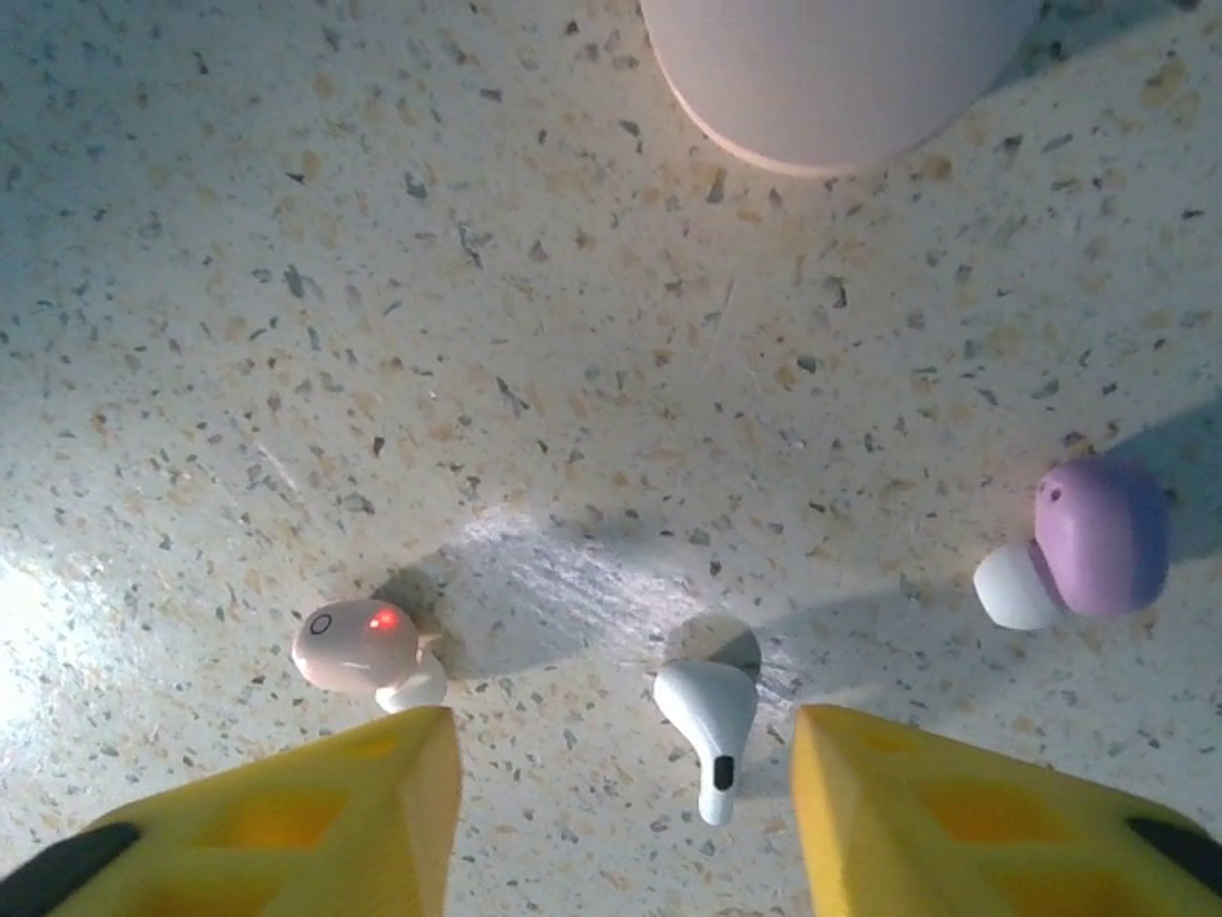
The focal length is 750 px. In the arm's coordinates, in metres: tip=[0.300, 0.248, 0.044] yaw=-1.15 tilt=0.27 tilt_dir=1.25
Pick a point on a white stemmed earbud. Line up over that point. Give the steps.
White stemmed earbud: pixel (707, 698)
Going straight down, the gripper lands at: (664, 620)
Gap right in the image ≈ 0.008 m
Gap up in the image ≈ -0.011 m
Image right, in the arm's axes = (cos(yaw), sin(yaw)) = (cos(-1.15), sin(-1.15)) = (0.408, -0.913)
Image up, in the arm's axes = (-sin(yaw), cos(yaw)) = (0.913, 0.408)
Move = gap right × image right + gap up × image up = 0.008 × (0.408, -0.913) + (-0.011) × (0.913, 0.408) = (-0.007, -0.012) m
Goal = tip + move = (0.300, 0.248) + (-0.007, -0.012) = (0.293, 0.236) m
Distance to move = √((-0.007)² + (-0.012)²) = 0.014 m
Lined up before the move (within 0.02 m)? 0.014 < 0.02, so yes
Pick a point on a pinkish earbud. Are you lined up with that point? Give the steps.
Pinkish earbud: pixel (354, 648)
Going straight down, the gripper lands at: (664, 620)
Gap right in the image ≈ -0.050 m
Gap up in the image ≈ -0.004 m
Image right, in the arm's axes = (cos(yaw), sin(yaw)) = (cos(-1.15), sin(-1.15)) = (0.408, -0.913)
Image up, in the arm's axes = (-sin(yaw), cos(yaw)) = (0.913, 0.408)
Move = gap right × image right + gap up × image up = -0.050 × (0.408, -0.913) + (-0.004) × (0.913, 0.408) = (-0.024, 0.044) m
Goal = tip + move = (0.300, 0.248) + (-0.024, 0.044) = (0.276, 0.292) m
Distance to move = √((-0.024)² + 0.044²) = 0.050 m
Lined up (within 0.02 m)? 0.050 ≥ 0.02, so no
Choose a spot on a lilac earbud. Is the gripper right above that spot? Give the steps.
Lilac earbud: pixel (1096, 562)
Going straight down, the gripper lands at: (664, 620)
Gap right in the image ≈ 0.058 m
Gap up in the image ≈ 0.021 m
Image right, in the arm's axes = (cos(yaw), sin(yaw)) = (cos(-1.15), sin(-1.15)) = (0.408, -0.913)
Image up, in the arm's axes = (-sin(yaw), cos(yaw)) = (0.913, 0.408)
Move = gap right × image right + gap up × image up = 0.058 × (0.408, -0.913) + 0.021 × (0.913, 0.408) = (0.043, -0.044) m
Goal = tip + move = (0.300, 0.248) + (0.043, -0.044) = (0.343, 0.204) m
Distance to move = √(0.043² + (-0.044)²) = 0.062 m
Lined up (within 0.02 m)? 0.062 ≥ 0.02, so no
